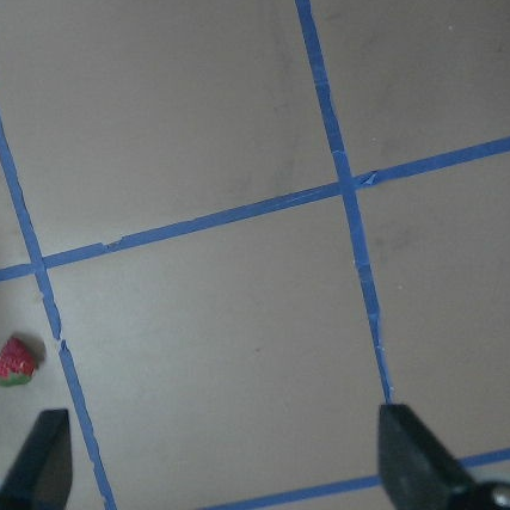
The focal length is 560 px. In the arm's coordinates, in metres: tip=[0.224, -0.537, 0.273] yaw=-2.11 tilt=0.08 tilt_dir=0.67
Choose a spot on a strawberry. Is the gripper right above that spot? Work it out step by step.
Strawberry: at (14, 366)
Where the gripper would land: (225, 273)
Gap right in the picture ~ -0.160 m
Gap up in the picture ~ -0.066 m
Picture right, in the arm's axes = (cos(yaw), sin(yaw)) = (cos(-2.11), sin(-2.11)) = (-0.513, -0.858)
Picture up, in the arm's axes = (-sin(yaw), cos(yaw)) = (0.858, -0.513)
Move = gap right * picture right + gap up * picture up = -0.160 * (-0.513, -0.858) + (-0.066) * (0.858, -0.513) = (0.025, 0.171) m
Goal = tip + move = (0.224, -0.537) + (0.025, 0.171) = (0.249, -0.366) m
Distance to move = sqrt(0.025**2 + 0.171**2) = 0.173 m
Lined up (within 0.02 m)? 0.173 >= 0.02, so no
